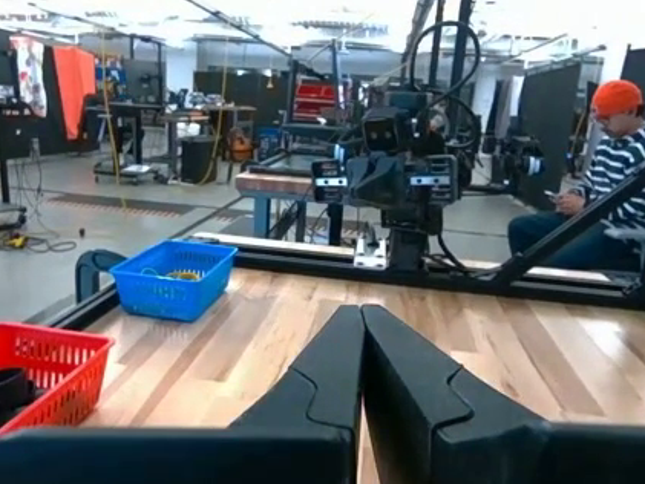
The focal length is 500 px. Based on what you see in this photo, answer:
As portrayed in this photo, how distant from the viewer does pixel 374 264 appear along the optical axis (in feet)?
2.581

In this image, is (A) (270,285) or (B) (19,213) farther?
(B) (19,213)

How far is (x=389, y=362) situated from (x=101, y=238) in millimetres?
3973

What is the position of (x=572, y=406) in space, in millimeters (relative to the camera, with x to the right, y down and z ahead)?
(235, 155, 466)

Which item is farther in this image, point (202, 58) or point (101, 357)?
point (202, 58)

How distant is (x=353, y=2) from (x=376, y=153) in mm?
4400

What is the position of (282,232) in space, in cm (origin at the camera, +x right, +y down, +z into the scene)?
(-20.2, -5.0, 251.6)

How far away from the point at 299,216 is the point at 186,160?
107.48 inches

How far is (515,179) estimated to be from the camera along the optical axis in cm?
178.0

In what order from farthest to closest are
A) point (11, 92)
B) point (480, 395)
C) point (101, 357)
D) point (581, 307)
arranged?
point (11, 92)
point (581, 307)
point (101, 357)
point (480, 395)

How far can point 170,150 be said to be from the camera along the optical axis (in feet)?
17.207

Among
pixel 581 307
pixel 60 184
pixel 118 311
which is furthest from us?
pixel 60 184

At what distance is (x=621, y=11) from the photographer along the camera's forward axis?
4.092 meters

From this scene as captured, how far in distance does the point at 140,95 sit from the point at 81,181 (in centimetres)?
120.2

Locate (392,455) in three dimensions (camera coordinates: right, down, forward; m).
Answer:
(0.011, 0.034, 0.078)

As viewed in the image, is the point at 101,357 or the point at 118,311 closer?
the point at 101,357

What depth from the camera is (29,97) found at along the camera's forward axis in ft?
12.539

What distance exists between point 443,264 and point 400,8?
428.4 centimetres

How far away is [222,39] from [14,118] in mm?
1963

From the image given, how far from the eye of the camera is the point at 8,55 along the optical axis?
3.695m

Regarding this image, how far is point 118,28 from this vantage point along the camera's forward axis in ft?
15.459

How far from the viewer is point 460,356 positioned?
55.2cm

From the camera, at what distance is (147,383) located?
0.454m
